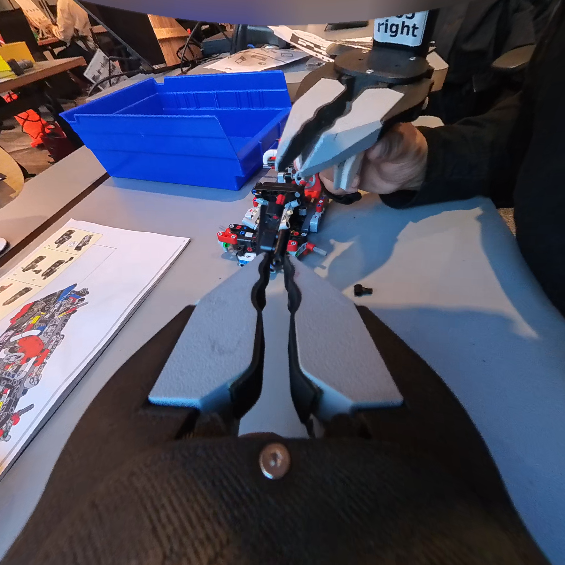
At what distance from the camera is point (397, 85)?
190 mm

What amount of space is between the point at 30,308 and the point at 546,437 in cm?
42.8

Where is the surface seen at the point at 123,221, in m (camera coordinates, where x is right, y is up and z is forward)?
(-0.223, 0.086, 0.355)

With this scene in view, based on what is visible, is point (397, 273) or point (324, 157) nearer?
point (324, 157)

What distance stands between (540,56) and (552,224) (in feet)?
0.515

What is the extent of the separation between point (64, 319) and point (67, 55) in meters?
5.190

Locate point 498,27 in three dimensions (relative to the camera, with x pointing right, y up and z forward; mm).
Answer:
(608, 723, 736)

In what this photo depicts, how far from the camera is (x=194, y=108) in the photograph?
50.4cm

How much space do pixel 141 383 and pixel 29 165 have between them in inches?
123.36

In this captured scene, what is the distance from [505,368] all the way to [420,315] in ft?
0.202

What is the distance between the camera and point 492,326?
203 mm

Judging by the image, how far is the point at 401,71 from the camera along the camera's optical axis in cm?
19.1

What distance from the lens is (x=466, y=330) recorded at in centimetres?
20.3

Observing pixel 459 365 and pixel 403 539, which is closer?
pixel 403 539

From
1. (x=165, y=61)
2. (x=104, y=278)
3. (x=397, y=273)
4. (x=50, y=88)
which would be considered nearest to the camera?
(x=397, y=273)

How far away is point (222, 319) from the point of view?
88mm

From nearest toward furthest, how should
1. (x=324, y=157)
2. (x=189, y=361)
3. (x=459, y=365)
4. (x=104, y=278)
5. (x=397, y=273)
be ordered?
1. (x=189, y=361)
2. (x=324, y=157)
3. (x=459, y=365)
4. (x=397, y=273)
5. (x=104, y=278)

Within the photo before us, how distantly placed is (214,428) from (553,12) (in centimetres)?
130.8

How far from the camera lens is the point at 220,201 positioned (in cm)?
36.4

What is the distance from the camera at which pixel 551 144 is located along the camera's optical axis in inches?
7.41

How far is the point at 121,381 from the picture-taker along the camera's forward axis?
6.8 centimetres

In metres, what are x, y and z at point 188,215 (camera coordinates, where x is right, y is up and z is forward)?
(-0.129, 0.091, 0.348)
